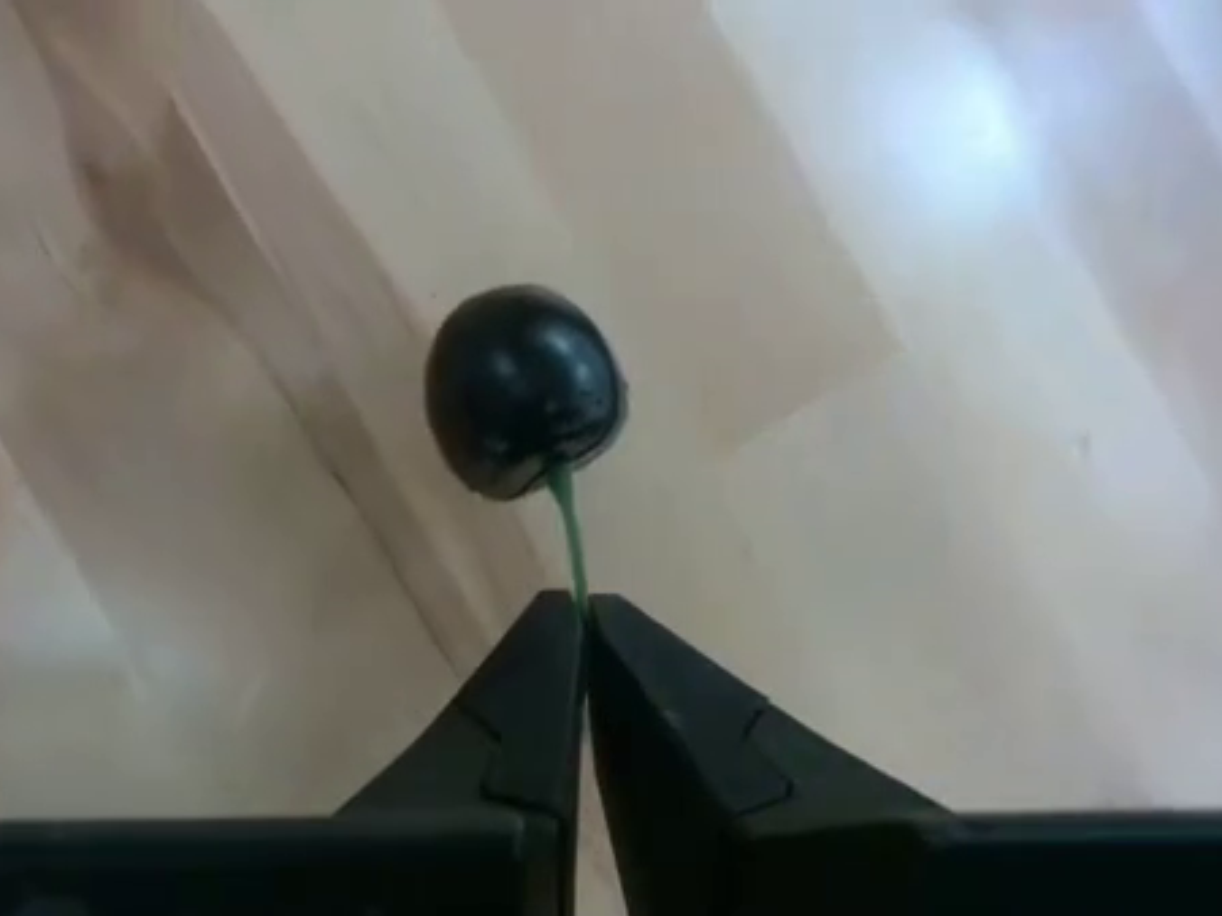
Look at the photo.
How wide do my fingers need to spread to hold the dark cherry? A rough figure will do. 3cm
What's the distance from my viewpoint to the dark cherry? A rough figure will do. 12cm
